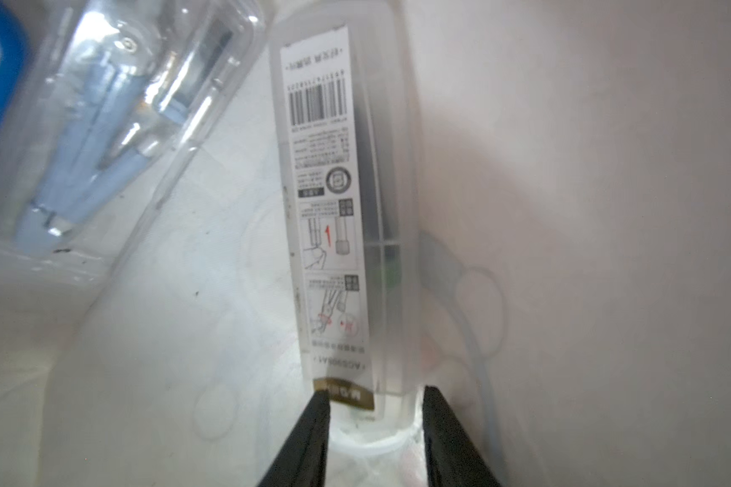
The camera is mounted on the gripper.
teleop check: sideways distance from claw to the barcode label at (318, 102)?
For the barcode label at (318, 102): 16 mm to the left.

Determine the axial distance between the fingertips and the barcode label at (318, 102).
Approx. 38 mm.

